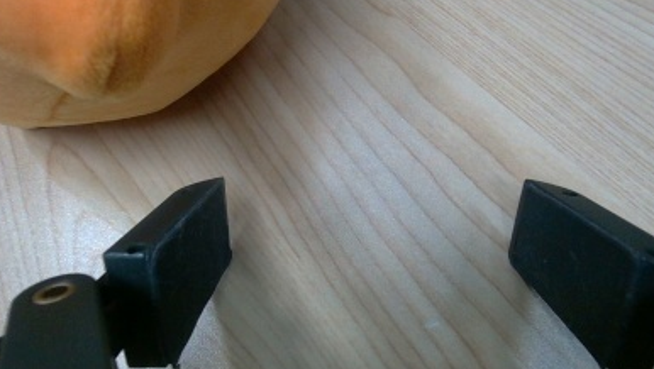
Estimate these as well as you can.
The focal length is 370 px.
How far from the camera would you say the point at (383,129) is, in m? The point at (383,129) sits about 0.125 m away.
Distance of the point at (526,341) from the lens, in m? Estimated at 0.094 m.
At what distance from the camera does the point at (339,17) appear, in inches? 5.9 in.
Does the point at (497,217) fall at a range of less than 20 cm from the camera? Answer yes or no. yes
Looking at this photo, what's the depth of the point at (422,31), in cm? It's roughly 14.5 cm from the lens.
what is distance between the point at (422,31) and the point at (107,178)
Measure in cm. Approximately 12.7 cm.
